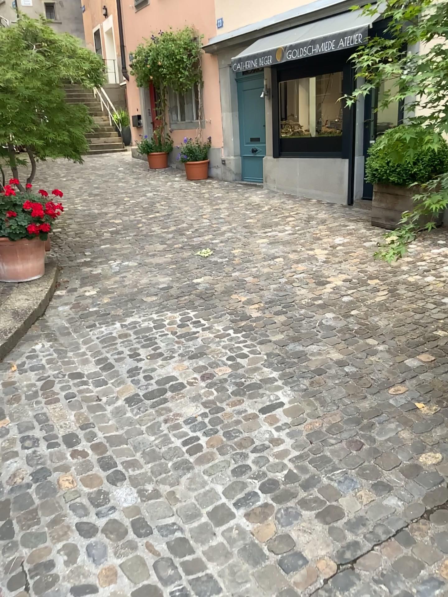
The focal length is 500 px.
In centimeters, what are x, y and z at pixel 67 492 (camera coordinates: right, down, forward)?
(-66, 85, 212)

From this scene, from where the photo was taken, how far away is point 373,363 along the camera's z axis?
3.05m

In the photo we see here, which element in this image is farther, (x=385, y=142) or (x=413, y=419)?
(x=413, y=419)

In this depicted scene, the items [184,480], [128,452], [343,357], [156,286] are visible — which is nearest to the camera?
[184,480]

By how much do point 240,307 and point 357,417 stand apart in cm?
160

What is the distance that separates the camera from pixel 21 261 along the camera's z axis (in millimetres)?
4426

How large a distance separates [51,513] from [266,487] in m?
0.89

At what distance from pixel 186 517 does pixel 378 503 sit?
77cm

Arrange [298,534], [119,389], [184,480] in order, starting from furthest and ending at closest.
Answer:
[119,389] > [184,480] > [298,534]

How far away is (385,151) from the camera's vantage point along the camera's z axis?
196 cm

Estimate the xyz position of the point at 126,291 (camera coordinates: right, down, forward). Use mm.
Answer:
(-862, -4, 4418)

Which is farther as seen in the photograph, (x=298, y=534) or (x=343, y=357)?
(x=343, y=357)

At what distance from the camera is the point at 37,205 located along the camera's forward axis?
4402mm

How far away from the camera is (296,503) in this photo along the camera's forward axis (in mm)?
2037

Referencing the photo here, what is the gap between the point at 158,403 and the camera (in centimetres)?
277

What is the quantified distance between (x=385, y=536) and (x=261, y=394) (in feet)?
3.55

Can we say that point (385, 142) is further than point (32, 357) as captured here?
No

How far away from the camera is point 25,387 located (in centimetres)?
294

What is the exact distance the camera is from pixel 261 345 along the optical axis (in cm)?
335

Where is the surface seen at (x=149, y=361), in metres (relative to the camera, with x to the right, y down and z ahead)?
(-0.48, 0.45, 3.22)

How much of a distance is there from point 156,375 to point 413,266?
291 centimetres

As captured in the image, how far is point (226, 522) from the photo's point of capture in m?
1.97

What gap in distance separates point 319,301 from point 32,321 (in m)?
2.26
